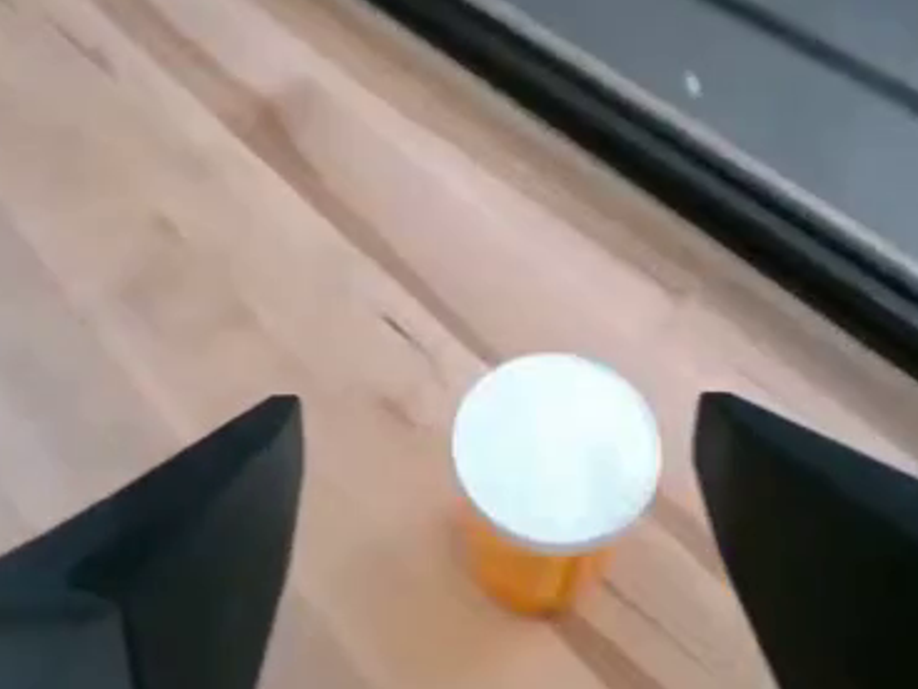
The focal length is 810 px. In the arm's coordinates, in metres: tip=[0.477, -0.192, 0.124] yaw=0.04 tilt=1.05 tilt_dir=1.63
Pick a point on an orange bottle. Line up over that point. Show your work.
Orange bottle: at (555, 473)
Spot straight below the gripper: (495, 673)
Gap right in the picture ≈ 0.013 m
Gap up in the picture ≈ 0.024 m
Picture right, in the arm's axes = (cos(yaw), sin(yaw)) = (cos(0.04), sin(0.04)) = (0.999, 0.040)
Picture up, in the arm's axes = (-sin(yaw), cos(yaw)) = (-0.040, 0.999)
Move = gap right × picture right + gap up × picture up = 0.013 × (0.999, 0.040) + 0.024 × (-0.040, 0.999) = (0.012, 0.024) m
New position = tip + move = (0.477, -0.192) + (0.012, 0.024) = (0.489, -0.168) m
Length of the move = √(0.012² + 0.024²) = 0.027 m
Lined up already (within 0.02 m)? 0.027 ≥ 0.02, so no
